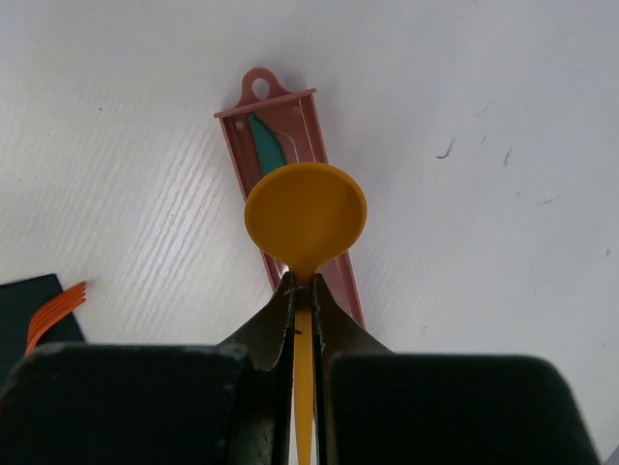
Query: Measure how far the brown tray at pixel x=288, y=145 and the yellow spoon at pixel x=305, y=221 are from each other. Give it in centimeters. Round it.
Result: Close to 9 cm.
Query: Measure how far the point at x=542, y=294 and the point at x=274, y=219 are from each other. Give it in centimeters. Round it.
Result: Close to 23 cm.
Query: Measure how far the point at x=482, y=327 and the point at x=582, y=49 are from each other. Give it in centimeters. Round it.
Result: Close to 18 cm.
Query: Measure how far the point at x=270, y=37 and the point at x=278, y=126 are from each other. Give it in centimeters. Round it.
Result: Close to 4 cm.
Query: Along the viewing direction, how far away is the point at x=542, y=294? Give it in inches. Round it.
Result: About 11 in.
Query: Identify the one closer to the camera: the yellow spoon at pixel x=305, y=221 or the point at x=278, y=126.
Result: That's the yellow spoon at pixel x=305, y=221.
